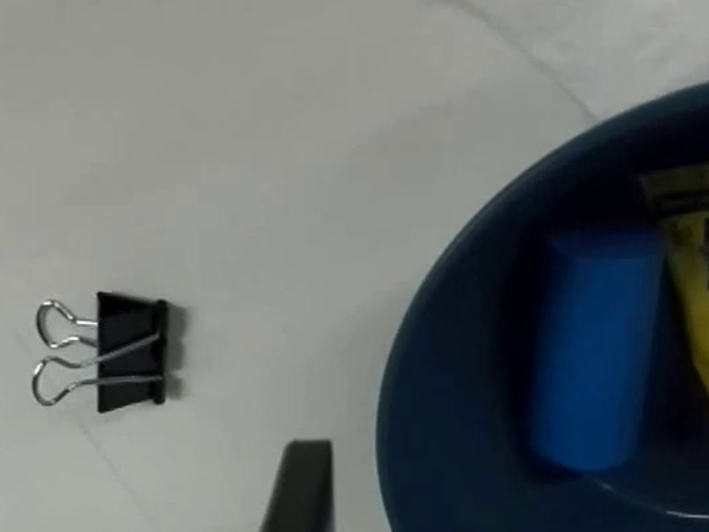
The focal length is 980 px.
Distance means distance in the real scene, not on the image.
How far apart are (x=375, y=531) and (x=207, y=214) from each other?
0.384ft

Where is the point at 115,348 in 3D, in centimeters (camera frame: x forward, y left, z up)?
(28.4, 6.8, -2.4)

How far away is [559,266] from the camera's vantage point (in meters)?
0.226

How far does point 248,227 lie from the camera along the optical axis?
0.890 feet

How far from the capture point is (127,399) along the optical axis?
29.2cm

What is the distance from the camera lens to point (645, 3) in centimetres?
22.7

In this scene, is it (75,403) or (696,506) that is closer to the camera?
(696,506)

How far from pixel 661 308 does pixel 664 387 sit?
25 millimetres

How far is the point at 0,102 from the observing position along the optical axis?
268 millimetres

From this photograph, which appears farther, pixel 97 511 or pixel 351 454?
pixel 97 511

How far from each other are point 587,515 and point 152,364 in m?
0.133

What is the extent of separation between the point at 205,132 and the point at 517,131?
8.1 cm

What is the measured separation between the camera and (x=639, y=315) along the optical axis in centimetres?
23.1

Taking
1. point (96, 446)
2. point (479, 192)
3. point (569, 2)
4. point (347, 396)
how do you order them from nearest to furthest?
1. point (569, 2)
2. point (479, 192)
3. point (347, 396)
4. point (96, 446)

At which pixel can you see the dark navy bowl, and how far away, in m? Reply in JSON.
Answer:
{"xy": [464, 512], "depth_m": 0.239}

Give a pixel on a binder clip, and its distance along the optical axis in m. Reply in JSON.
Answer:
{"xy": [133, 350], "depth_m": 0.286}

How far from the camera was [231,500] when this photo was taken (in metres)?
0.315

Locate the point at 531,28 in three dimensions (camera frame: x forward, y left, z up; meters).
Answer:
(0.235, -0.042, 0.056)

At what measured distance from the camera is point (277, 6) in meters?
0.244
